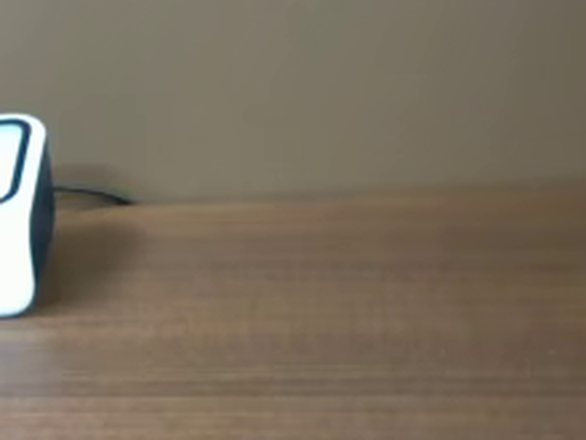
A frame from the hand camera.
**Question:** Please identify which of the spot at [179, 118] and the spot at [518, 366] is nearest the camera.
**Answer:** The spot at [518, 366]

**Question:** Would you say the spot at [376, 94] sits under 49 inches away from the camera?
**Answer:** Yes

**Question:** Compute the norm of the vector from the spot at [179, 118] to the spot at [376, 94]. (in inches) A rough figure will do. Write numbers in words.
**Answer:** Five inches

